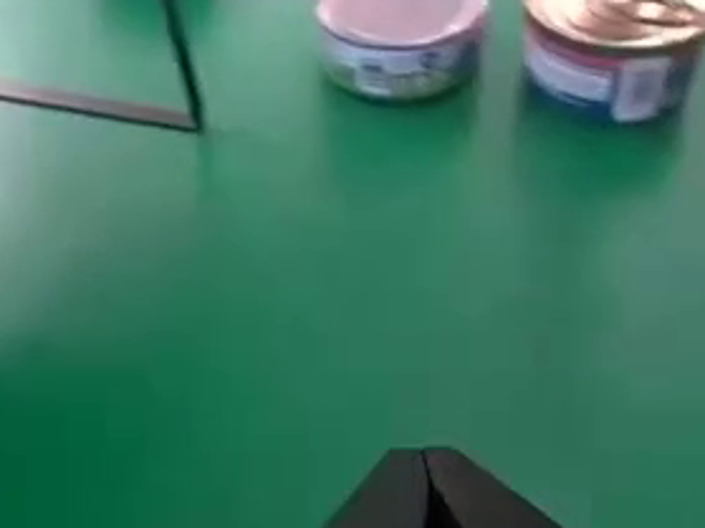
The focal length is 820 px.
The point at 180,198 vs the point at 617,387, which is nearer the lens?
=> The point at 617,387.
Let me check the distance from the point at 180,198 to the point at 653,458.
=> 22.5 cm.
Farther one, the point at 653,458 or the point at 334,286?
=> The point at 334,286.
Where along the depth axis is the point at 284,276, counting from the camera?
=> 33.2 cm.
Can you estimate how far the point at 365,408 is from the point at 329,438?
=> 1.7 cm.
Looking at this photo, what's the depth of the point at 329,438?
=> 27.7 cm.
